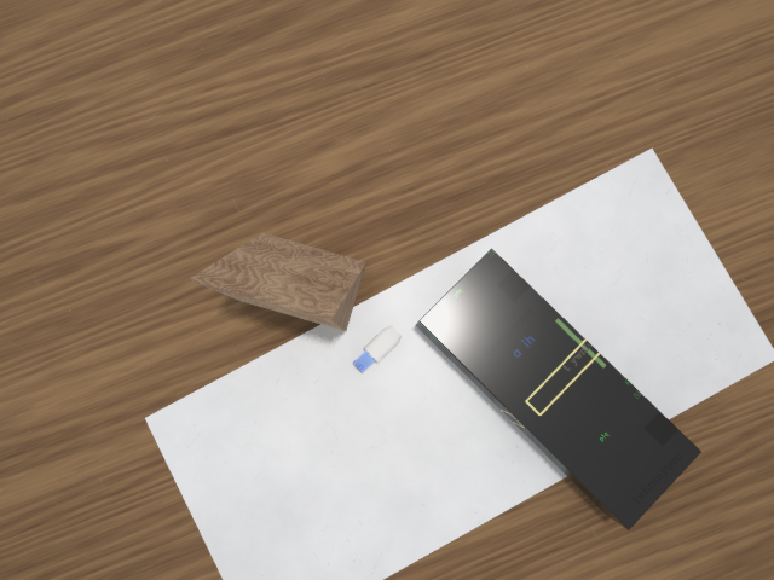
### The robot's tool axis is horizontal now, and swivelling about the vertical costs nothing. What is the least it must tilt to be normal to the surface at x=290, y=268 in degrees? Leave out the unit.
24

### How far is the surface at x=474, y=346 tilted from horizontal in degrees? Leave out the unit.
0

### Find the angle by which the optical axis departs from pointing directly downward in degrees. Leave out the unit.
7

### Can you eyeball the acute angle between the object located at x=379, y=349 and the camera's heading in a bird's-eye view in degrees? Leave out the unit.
47

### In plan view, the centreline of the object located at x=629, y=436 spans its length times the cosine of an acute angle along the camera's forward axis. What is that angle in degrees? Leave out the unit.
44

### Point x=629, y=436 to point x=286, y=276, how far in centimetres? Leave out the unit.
28

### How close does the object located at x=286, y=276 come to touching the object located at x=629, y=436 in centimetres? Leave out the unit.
5

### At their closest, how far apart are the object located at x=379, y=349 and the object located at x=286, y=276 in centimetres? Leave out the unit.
2

